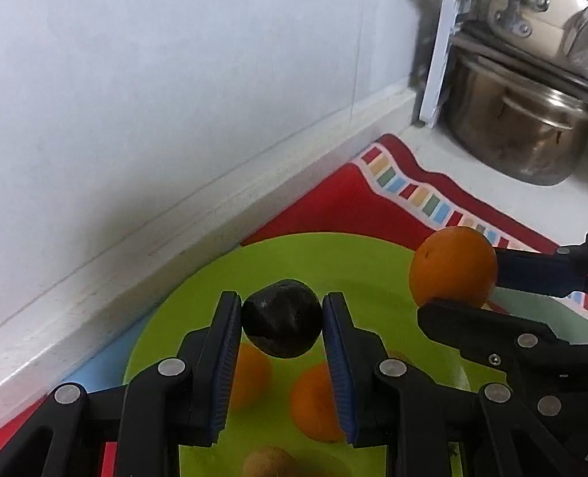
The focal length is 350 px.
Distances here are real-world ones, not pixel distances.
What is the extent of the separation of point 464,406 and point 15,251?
173 millimetres

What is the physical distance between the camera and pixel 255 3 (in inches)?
6.08

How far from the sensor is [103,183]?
0.474 feet

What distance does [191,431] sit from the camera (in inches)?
2.58

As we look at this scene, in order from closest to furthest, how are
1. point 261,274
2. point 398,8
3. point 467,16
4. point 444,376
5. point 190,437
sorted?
point 190,437
point 444,376
point 261,274
point 398,8
point 467,16

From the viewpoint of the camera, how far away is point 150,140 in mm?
154

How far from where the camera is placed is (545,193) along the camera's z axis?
31.5cm

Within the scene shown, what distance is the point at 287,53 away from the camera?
7.70 inches

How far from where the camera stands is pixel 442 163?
33.9 cm

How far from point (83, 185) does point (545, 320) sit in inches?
11.93

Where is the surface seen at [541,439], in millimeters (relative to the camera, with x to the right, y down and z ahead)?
(52, 43, 51)

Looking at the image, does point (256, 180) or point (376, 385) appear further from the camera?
point (256, 180)

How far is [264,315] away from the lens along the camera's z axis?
11.2cm

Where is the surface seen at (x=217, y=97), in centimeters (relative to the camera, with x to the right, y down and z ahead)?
(-4.1, -7.4, 17.2)

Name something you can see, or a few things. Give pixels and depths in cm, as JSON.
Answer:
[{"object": "red patterned mat", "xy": [376, 197], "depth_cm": 28.4}, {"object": "white wall", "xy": [113, 53], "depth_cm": 11.4}, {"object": "dark round fruit", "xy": [282, 325], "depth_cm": 11.1}, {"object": "large orange", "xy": [452, 267], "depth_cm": 12.7}, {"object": "brown kiwi-like fruit", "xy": [271, 474], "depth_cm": 12.5}, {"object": "lime green plate", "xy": [342, 271], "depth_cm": 22.0}]

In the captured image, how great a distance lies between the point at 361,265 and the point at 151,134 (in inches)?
5.78

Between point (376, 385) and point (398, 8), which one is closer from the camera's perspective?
point (376, 385)

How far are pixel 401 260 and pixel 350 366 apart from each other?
0.490 feet
